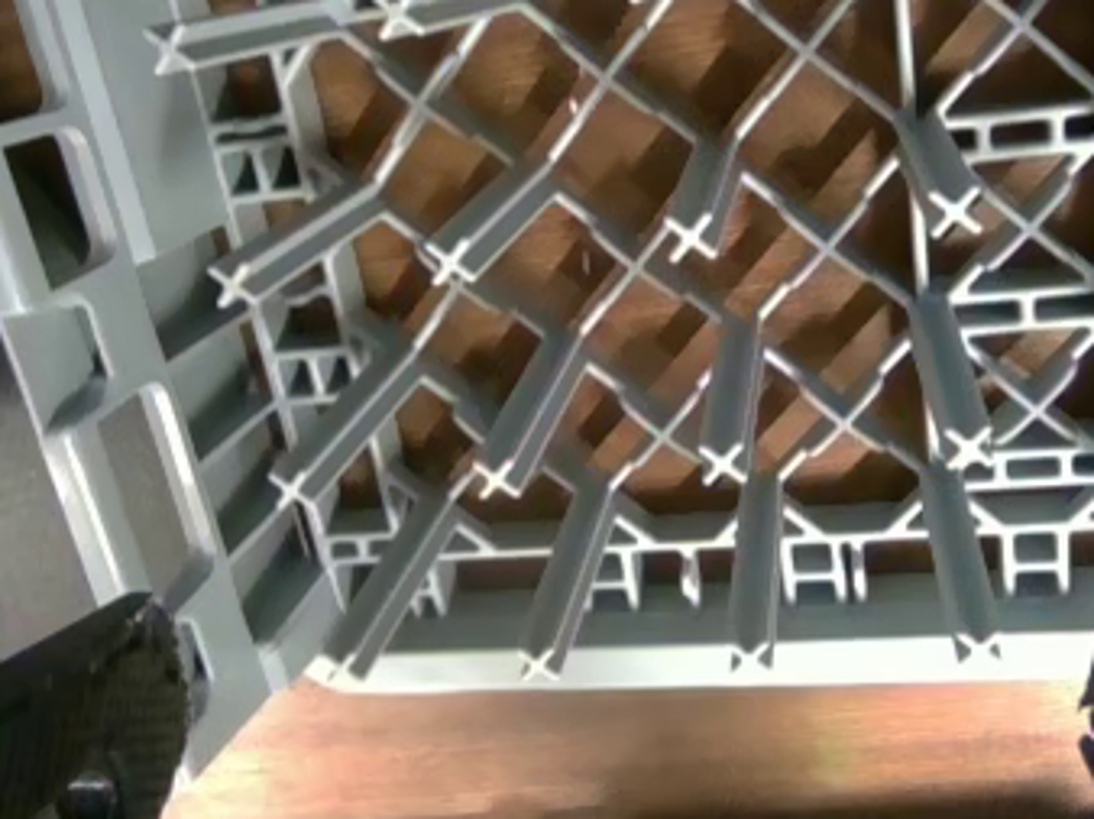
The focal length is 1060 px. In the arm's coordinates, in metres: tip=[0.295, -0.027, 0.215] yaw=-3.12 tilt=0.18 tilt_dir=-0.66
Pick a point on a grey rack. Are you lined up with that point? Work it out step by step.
Grey rack: pixel (212, 406)
Spot straight below the gripper: (751, 165)
Error right in the image ≈ -0.158 m
Error up in the image ≈ -0.075 m
Image right, in the arm's axes = (cos(yaw), sin(yaw)) = (cos(-3.12), sin(-3.12)) = (-1.000, -0.022)
Image up, in the arm's axes = (-sin(yaw), cos(yaw)) = (0.022, -1.000)
Move = error right · image right + error up · image up = -0.158 · (-1.000, -0.022) + (-0.075) · (0.022, -1.000) = (0.156, 0.078) m
Target = tip + move = (0.295, -0.027) + (0.156, 0.078) = (0.451, 0.051) m
Length of the move = √(0.156² + 0.078²) = 0.174 m
Lined up (within 0.02 m)? 0.174 ≥ 0.02, so no
